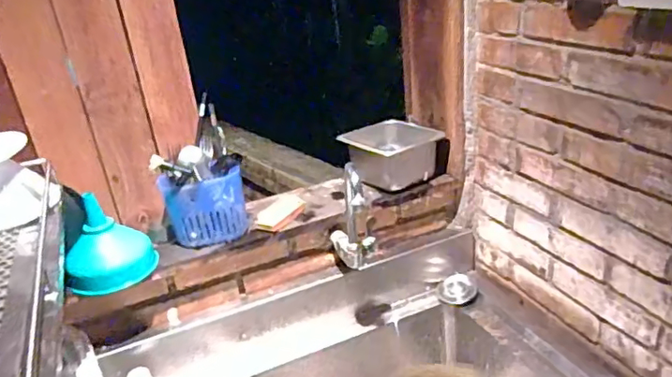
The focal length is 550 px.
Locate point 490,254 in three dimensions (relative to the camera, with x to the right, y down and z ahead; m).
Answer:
(0.320, 0.138, 1.124)

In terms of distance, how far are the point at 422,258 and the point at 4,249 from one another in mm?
719

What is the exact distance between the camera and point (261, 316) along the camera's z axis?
1034mm

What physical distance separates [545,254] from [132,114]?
2.473ft

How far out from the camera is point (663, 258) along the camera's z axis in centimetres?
73.8

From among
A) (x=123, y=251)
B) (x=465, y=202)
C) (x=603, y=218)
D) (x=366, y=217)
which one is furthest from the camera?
(x=465, y=202)

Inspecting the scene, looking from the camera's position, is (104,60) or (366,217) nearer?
(104,60)

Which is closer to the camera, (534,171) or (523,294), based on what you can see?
(534,171)

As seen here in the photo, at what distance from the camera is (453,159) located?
1088 millimetres

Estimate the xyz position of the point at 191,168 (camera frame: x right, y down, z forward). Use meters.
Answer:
(-0.231, -0.031, 0.897)

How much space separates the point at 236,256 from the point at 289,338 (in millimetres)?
196

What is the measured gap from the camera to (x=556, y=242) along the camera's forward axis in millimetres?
931

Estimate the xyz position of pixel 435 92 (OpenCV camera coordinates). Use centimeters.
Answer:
(19.8, -19.0, 109.9)

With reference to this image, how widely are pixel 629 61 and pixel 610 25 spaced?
2.14 inches

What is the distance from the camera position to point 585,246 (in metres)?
0.870

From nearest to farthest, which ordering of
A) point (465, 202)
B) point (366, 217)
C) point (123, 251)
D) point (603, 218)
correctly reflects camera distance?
point (603, 218) → point (123, 251) → point (366, 217) → point (465, 202)

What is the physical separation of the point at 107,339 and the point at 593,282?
807 mm

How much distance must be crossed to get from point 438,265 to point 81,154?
71.7cm

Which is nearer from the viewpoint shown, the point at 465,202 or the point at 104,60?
the point at 104,60

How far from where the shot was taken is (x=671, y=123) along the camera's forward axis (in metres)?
0.679

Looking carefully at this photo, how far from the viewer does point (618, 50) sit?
28.57 inches

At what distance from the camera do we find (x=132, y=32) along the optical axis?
0.895 meters

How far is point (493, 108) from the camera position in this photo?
998 millimetres
